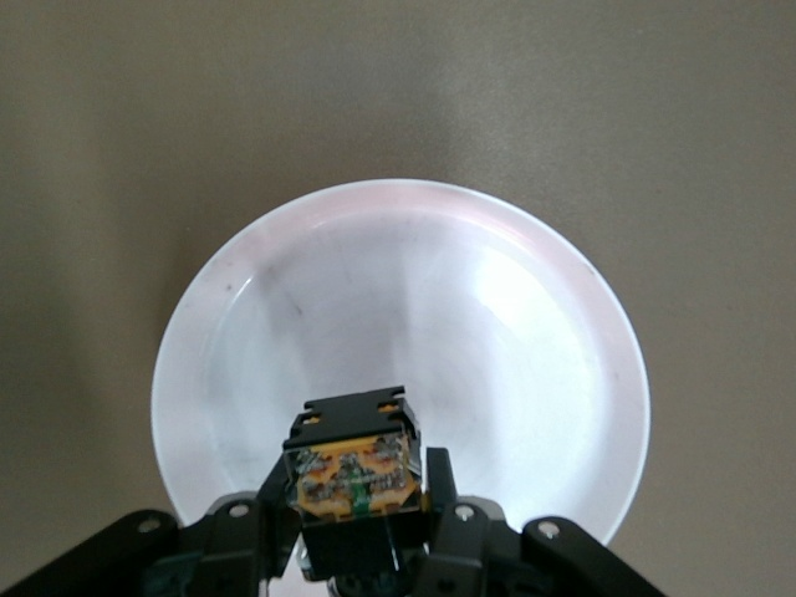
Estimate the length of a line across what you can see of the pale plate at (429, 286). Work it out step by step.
Actual span ≈ 17.8 cm
Opposite edges: (162, 344), (643, 367)
Apparent span = √((643 - 162)² + (367 - 344)²) = 482 px
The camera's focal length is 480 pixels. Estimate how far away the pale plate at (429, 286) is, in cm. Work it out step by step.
Distance = focal length × actual span / apparent span = 480 × 17.8 / 482 = 17.7 cm
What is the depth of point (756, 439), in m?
0.197
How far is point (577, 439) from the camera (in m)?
0.189
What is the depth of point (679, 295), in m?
0.186
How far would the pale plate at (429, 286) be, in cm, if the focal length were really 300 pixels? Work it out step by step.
Distance = focal length × actual span / apparent span = 300 × 17.8 / 482 = 11.1 cm
